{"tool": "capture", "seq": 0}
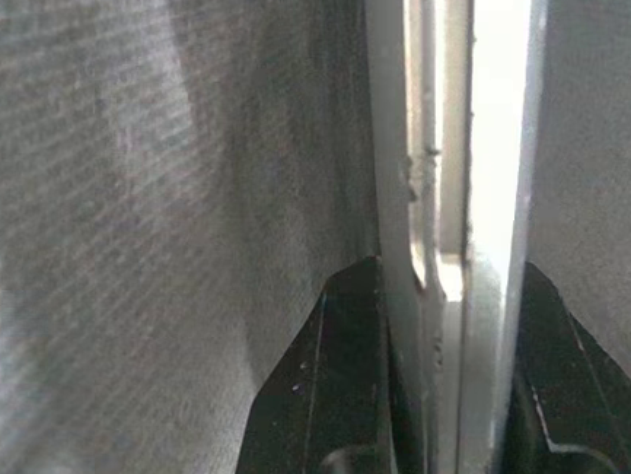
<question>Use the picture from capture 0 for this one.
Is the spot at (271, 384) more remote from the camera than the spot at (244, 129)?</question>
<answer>nope</answer>
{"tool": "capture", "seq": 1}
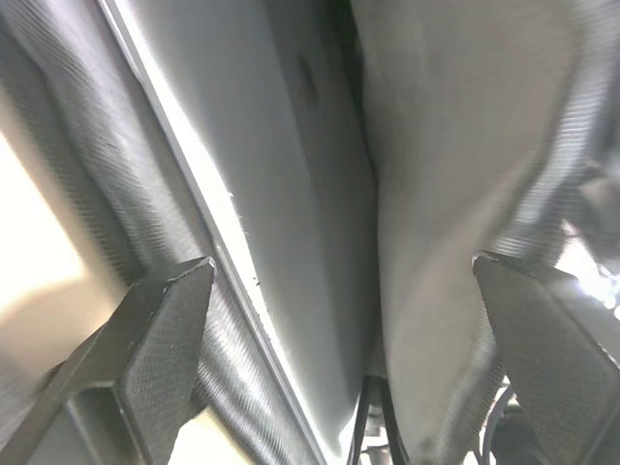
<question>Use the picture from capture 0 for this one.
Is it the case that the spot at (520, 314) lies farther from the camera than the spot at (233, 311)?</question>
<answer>nope</answer>
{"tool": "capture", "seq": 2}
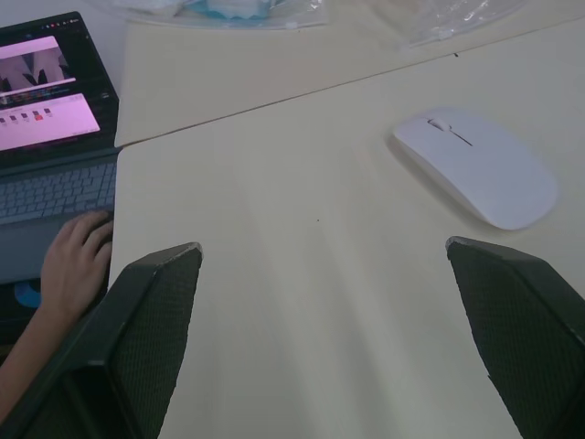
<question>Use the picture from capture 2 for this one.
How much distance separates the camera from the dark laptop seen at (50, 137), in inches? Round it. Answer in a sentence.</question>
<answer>I'd say 25 inches.</answer>
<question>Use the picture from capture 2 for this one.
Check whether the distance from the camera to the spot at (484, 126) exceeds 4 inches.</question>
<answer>yep</answer>
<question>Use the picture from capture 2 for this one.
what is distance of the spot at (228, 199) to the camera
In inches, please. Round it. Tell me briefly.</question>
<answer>Somewhere near 10 inches.</answer>
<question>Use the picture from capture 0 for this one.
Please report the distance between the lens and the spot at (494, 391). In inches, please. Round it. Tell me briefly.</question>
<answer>2 inches.</answer>
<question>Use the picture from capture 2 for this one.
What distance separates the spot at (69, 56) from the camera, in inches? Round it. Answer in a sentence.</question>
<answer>Its depth is about 22 inches.</answer>
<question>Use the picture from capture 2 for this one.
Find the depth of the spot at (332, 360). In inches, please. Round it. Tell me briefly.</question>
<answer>Maybe 7 inches.</answer>
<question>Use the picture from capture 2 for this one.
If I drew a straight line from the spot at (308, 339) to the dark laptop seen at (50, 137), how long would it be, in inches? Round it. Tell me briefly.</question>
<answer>Straight line: 26 inches.</answer>
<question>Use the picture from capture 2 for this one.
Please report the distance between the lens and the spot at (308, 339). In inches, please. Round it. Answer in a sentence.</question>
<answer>The spot at (308, 339) sits about 8 inches away.</answer>
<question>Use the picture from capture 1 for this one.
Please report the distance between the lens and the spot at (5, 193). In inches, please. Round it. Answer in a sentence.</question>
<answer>The depth is 3 inches.</answer>
